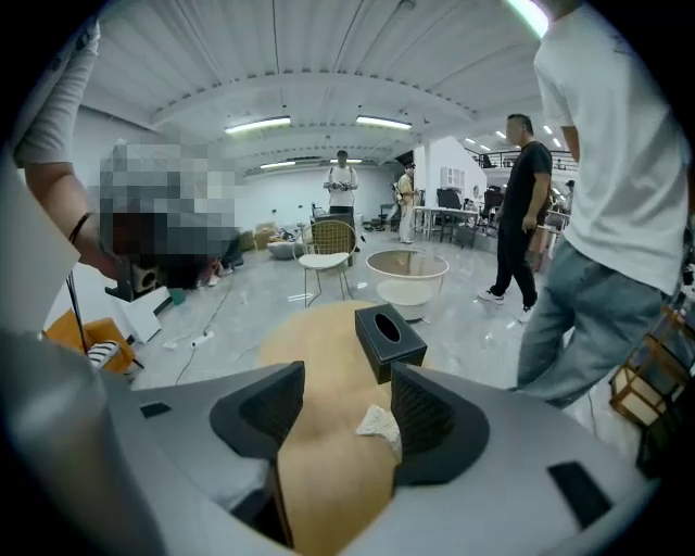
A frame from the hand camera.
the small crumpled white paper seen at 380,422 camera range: 28 cm.
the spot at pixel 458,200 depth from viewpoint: 320 cm.
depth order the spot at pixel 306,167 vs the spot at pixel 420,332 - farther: The spot at pixel 306,167.
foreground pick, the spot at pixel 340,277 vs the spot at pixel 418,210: The spot at pixel 340,277.
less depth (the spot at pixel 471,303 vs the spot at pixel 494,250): The spot at pixel 471,303.
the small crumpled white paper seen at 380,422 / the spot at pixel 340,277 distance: 184 cm.
